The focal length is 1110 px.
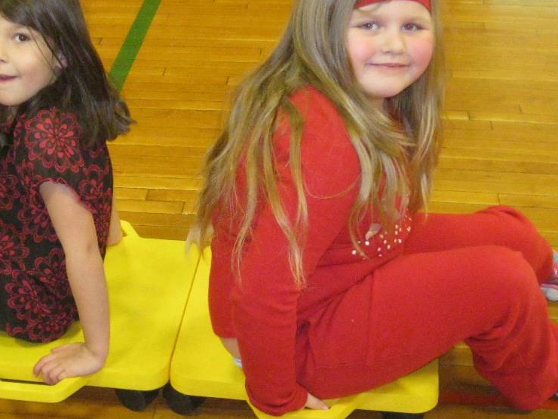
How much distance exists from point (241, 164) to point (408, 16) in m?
0.33

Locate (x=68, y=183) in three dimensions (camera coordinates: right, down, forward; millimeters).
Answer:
(-329, -40, 1722)

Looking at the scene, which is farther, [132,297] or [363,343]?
[132,297]

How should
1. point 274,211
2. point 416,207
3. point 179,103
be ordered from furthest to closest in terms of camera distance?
point 179,103 > point 416,207 > point 274,211

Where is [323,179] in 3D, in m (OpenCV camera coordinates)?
(0.06, -0.04, 1.60)

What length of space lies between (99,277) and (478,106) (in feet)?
5.53

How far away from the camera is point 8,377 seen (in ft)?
6.26

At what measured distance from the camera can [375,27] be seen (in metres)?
1.65

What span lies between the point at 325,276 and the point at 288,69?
0.33 m

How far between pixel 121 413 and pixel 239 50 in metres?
1.74

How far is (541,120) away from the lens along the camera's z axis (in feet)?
10.1

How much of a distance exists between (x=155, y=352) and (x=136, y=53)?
1.69 metres

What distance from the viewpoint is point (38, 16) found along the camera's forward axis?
1706mm

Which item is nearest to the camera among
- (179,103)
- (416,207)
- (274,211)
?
(274,211)

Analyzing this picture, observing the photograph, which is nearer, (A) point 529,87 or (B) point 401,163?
(B) point 401,163

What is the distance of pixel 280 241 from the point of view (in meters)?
1.61

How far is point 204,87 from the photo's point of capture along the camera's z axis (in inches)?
127

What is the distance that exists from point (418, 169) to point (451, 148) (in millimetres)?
1132

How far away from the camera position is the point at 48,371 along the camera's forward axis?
184 centimetres

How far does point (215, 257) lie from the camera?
5.89ft

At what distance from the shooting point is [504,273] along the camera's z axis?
5.75 feet

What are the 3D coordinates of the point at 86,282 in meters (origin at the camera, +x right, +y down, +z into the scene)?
(-0.31, 0.12, 1.75)

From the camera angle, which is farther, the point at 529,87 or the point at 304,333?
the point at 529,87
